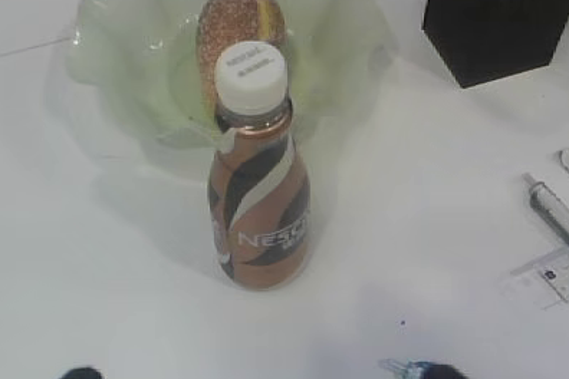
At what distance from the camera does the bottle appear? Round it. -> 35 cm
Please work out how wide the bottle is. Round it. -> 5 cm
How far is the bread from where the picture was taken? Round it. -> 47 cm
